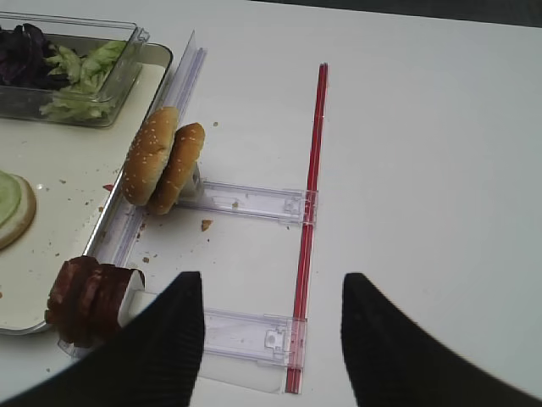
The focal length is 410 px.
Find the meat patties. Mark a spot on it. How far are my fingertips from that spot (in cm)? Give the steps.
Where the fingertips would meet: pixel (272, 305), depth ~ 11.9 cm
Meat patties: pixel (89, 295), depth ~ 29.1 cm
Ahead = object depth - fingertip depth = 29.1 - 11.9 = 17.2 cm
Right of the fingertips ~ -12.9 cm
Down from the fingertips ~ 4.0 cm
Total distance = sqrt(ahead**2 + right**2 + down**2) = sqrt(17.2**2 + (-12.9)**2 + 4.0**2) = 21.9 cm
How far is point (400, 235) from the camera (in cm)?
39.8
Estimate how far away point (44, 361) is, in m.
0.319
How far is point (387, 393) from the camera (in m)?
0.077
